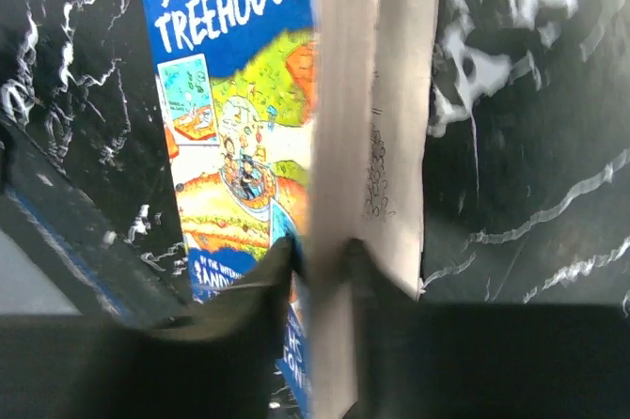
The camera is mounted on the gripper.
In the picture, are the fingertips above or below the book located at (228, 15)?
below
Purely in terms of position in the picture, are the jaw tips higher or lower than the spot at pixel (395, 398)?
higher
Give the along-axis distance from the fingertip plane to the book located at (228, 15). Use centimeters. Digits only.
7
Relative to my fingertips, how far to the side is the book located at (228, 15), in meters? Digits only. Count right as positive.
-0.03
